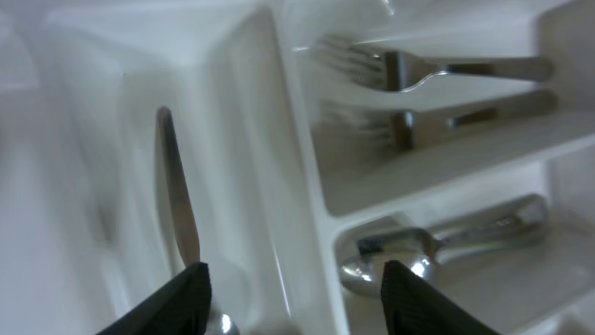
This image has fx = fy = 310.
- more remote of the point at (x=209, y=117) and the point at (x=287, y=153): The point at (x=209, y=117)
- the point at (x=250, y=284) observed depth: 17.8 cm
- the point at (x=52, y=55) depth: 11.3 cm
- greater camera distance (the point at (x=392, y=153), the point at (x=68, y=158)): The point at (x=392, y=153)
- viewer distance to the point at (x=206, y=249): 16.8 cm
